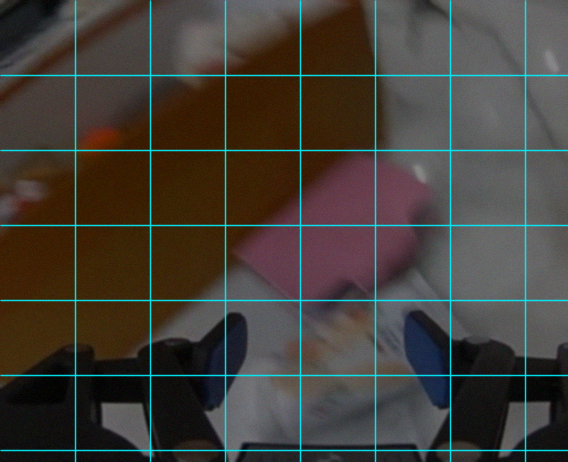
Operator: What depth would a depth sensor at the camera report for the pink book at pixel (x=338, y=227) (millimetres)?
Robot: 236
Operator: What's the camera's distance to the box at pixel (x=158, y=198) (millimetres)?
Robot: 211
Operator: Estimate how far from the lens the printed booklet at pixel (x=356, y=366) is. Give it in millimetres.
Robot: 190
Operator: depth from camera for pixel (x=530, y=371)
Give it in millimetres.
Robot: 85
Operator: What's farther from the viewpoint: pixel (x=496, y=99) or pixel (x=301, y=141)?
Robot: pixel (x=496, y=99)
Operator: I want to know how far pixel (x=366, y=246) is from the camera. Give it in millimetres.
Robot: 221
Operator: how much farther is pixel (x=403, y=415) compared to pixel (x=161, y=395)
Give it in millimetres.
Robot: 105
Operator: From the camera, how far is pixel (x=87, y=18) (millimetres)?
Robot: 1244
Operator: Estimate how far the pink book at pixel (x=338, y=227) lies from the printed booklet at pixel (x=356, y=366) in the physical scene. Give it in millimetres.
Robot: 77
